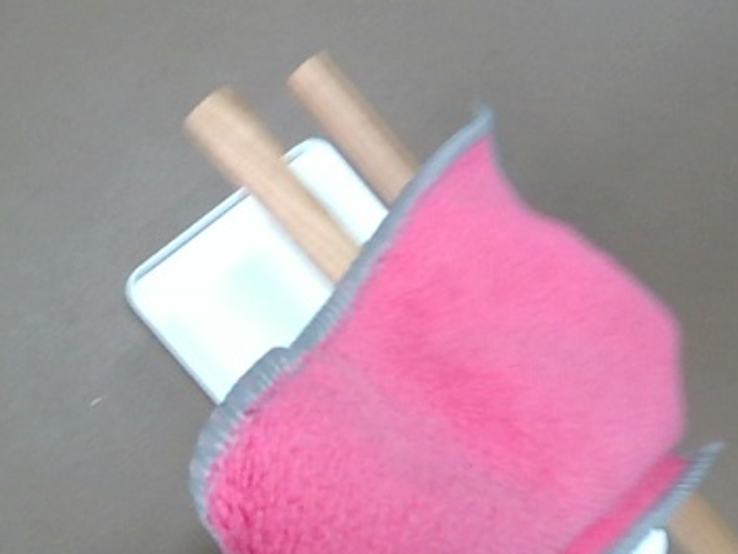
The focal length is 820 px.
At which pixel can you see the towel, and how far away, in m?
(467, 405), 0.178 m

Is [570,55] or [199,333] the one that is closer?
[199,333]

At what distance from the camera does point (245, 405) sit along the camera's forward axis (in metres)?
0.15

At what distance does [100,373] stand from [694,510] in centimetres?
26.3

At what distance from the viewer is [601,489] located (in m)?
0.18

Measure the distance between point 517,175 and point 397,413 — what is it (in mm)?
226

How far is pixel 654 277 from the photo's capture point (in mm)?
380

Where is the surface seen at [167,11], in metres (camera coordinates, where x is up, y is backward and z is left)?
(0.112, -0.348, 0.085)

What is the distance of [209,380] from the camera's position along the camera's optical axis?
1.038ft

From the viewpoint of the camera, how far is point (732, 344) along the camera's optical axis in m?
0.38

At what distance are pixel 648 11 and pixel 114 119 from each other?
26.3cm

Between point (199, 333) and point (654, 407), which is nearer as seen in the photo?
point (654, 407)

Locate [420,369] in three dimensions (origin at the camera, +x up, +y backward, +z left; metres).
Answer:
(-0.020, -0.179, -0.011)

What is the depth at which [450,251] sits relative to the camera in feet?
0.64

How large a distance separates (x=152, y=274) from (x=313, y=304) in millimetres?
64

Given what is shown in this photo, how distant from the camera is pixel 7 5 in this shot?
332 mm

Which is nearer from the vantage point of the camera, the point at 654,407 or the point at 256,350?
the point at 654,407

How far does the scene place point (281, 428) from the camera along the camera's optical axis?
0.15 metres
